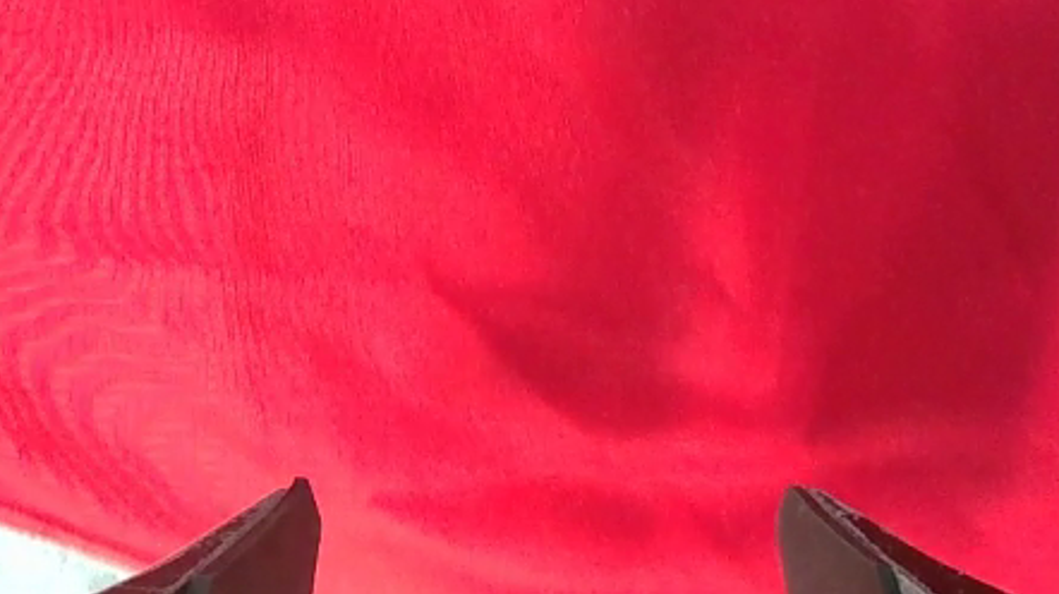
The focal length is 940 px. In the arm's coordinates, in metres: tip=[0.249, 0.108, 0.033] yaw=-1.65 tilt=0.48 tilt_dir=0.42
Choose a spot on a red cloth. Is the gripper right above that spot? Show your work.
Red cloth: pixel (559, 180)
Where the gripper would land: (577, 437)
Error right in the picture ≈ -0.003 m
Error up in the picture ≈ 0.047 m
Picture right, in the arm's axes = (cos(yaw), sin(yaw)) = (cos(-1.65), sin(-1.65)) = (-0.079, -0.997)
Picture up, in the arm's axes = (-sin(yaw), cos(yaw)) = (0.997, -0.079)
Move = error right × picture right + error up × picture up = -0.003 × (-0.079, -0.997) + 0.047 × (0.997, -0.079) = (0.047, -0.001) m
New position = tip + move = (0.249, 0.108) + (0.047, -0.001) = (0.296, 0.107) m
Length of the move = √(0.047² + (-0.001)²) = 0.047 m
Lined up (within 0.02 m)? 0.047 ≥ 0.02, so no
